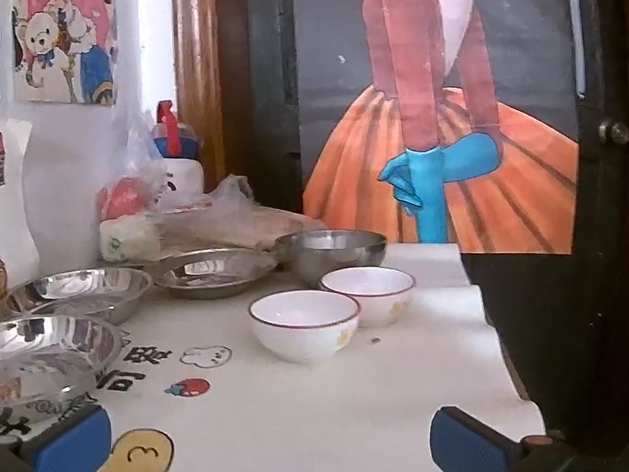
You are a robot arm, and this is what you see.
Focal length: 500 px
Input: Is the white ceramic bowl at (304, 330) narrower than 6 cm or not?
Output: No.
Input: relative to the camera, is the brushed steel bowl at (217, 266) farther or closer than the white ceramic bowl at (304, 330)?
Output: Farther.
